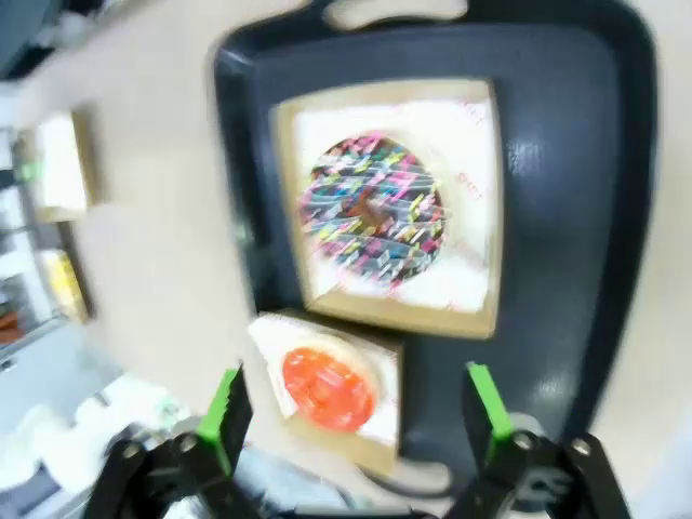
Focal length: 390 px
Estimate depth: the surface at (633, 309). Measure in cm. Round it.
About 20 centimeters
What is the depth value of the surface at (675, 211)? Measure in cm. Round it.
About 17 centimeters
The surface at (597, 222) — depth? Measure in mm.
About 191 millimeters
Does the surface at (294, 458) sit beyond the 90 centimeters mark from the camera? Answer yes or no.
No
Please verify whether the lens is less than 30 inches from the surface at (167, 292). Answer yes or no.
Yes
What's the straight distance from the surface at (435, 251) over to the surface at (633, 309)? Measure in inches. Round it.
About 5 inches
